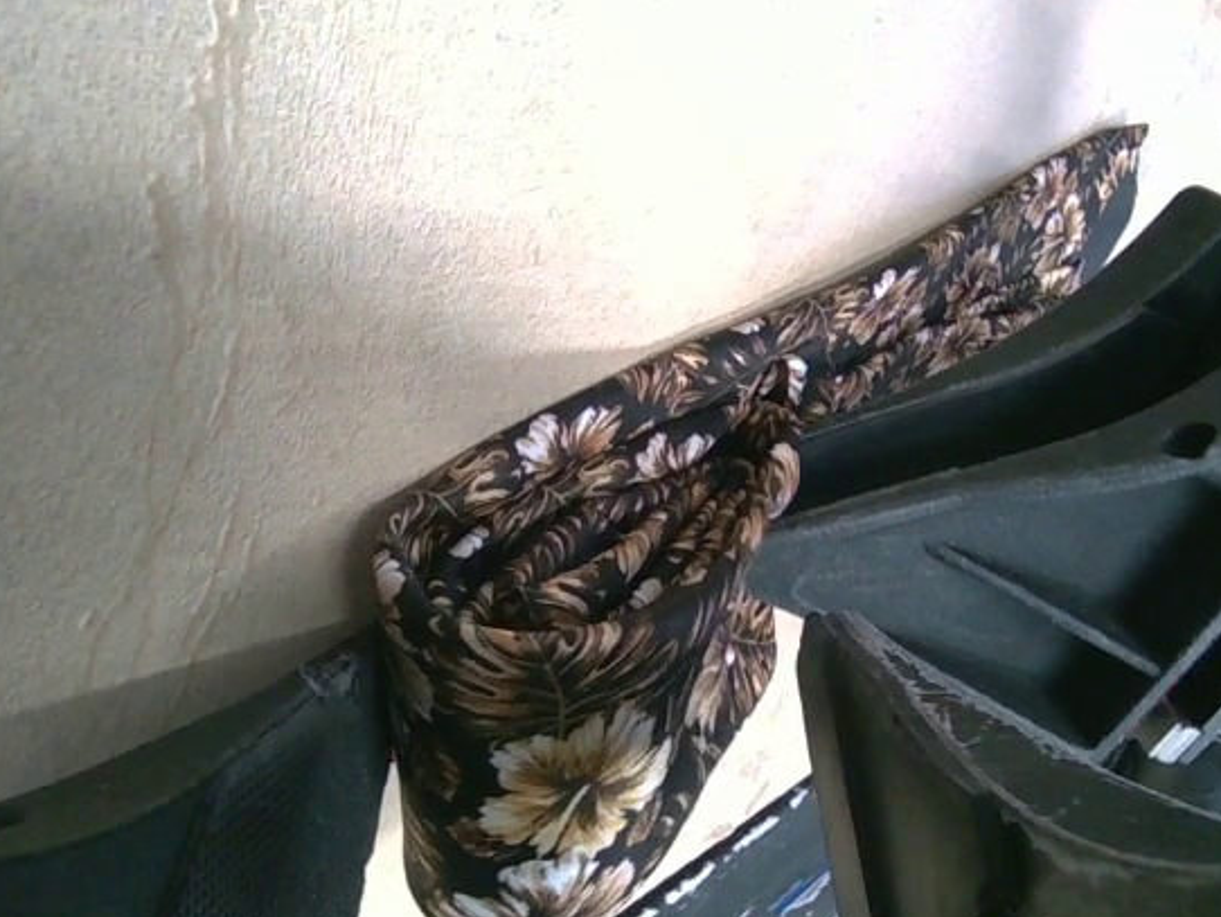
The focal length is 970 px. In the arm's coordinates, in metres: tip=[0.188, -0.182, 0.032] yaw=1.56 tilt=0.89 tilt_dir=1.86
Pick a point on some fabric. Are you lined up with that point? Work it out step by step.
Fabric: pixel (580, 629)
Where the gripper would land if it went straight down: (619, 635)
Gap right in the picture ≈ -0.016 m
Gap up in the picture ≈ 0.018 m
Picture right, in the arm's axes = (cos(yaw), sin(yaw)) = (cos(1.56), sin(1.56)) = (0.011, 1.000)
Picture up, in the arm's axes = (-sin(yaw), cos(yaw)) = (-1.000, 0.011)
Move = gap right × picture right + gap up × picture up = -0.016 × (0.011, 1.000) + 0.018 × (-1.000, 0.011) = (-0.018, -0.016) m
Goal = tip + move = (0.188, -0.182) + (-0.018, -0.016) = (0.170, -0.198) m
Distance to move = √((-0.018)² + (-0.016)²) = 0.024 m
Lined up (within 0.02 m)? 0.024 ≥ 0.02, so no
